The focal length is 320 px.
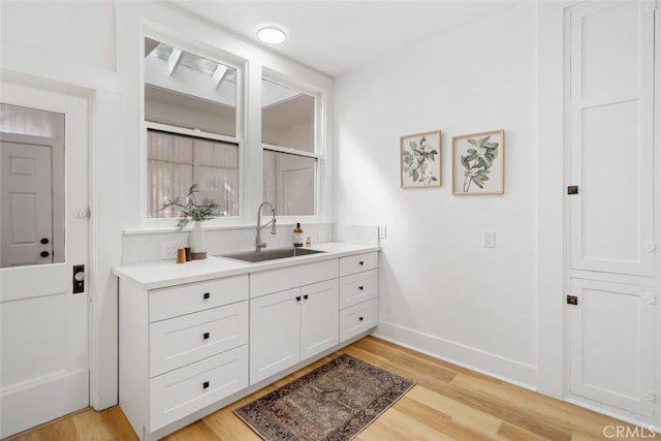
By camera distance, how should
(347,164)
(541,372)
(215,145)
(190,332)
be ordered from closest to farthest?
(190,332) → (541,372) → (215,145) → (347,164)

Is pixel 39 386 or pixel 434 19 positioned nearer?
pixel 39 386

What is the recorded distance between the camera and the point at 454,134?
259 centimetres

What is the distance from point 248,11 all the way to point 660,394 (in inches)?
138

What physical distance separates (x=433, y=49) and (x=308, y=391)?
2.84m

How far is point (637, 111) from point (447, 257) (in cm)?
146

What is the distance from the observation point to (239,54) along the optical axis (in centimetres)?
267

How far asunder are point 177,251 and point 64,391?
102cm

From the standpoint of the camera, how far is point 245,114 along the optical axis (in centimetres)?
277

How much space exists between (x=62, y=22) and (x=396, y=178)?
2539 mm

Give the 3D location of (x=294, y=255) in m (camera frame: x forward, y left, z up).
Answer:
(2.98, 0.33, -0.32)

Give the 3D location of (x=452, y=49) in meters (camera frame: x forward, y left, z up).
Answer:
(2.60, -0.99, 1.38)

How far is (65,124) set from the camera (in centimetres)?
194

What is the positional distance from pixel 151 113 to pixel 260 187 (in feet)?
3.25

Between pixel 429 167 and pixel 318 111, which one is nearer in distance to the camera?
pixel 429 167

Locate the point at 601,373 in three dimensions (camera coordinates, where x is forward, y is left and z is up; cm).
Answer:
(197, -165, -93)

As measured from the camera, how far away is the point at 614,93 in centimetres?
190

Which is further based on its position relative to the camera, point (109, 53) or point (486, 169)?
point (486, 169)

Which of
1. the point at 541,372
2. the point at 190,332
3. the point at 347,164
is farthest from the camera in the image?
the point at 347,164

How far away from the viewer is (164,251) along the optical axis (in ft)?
7.39

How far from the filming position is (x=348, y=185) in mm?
3361

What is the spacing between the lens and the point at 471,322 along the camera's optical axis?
8.30 feet

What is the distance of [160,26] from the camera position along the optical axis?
2.24m
